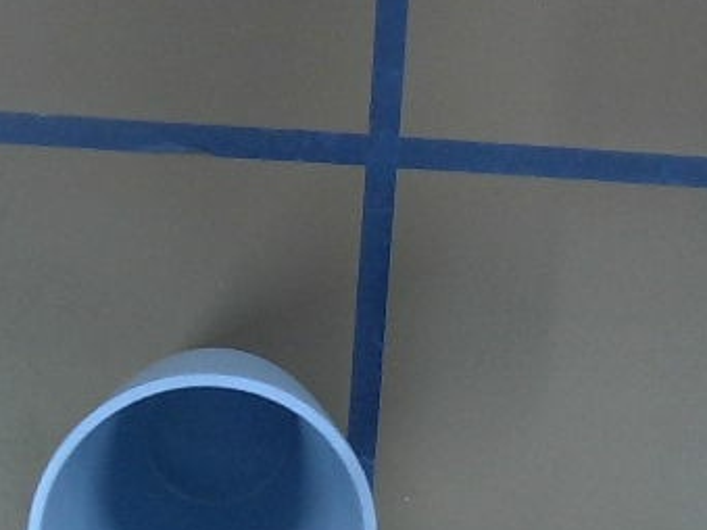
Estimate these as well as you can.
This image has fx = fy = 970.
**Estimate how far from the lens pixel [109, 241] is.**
12.0 in

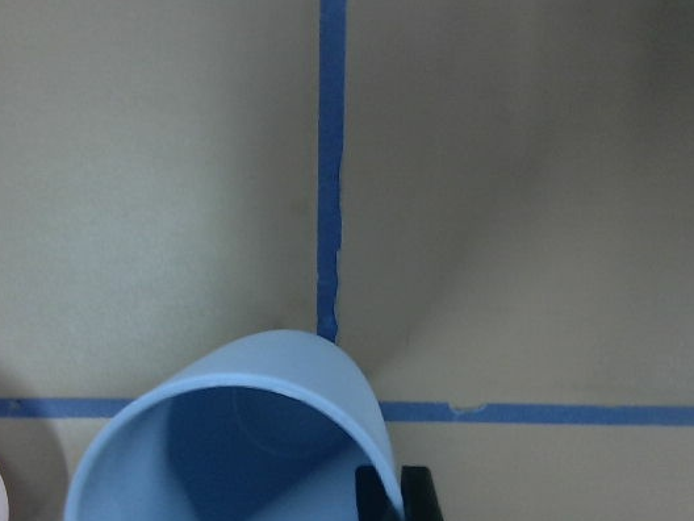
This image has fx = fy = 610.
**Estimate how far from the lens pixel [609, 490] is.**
10.3 in

